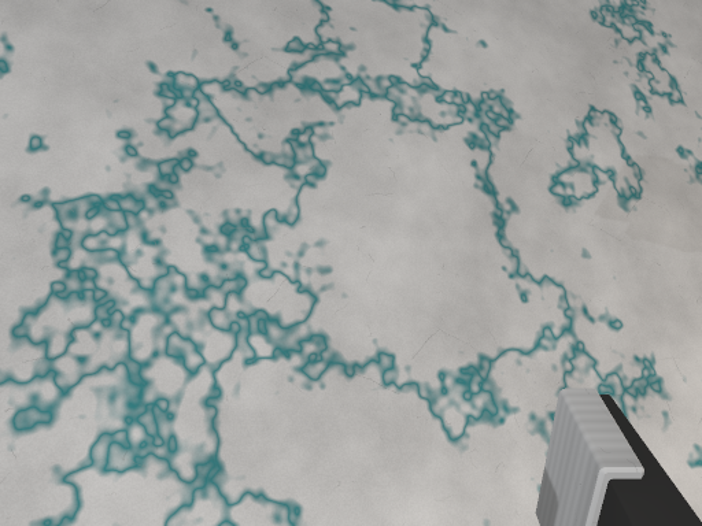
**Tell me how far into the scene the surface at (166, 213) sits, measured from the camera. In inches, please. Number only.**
10.9

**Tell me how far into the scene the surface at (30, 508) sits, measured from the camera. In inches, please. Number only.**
8.7

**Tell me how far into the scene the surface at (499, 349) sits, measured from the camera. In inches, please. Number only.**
12.0

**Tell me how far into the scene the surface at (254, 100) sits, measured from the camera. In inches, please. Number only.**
12.2

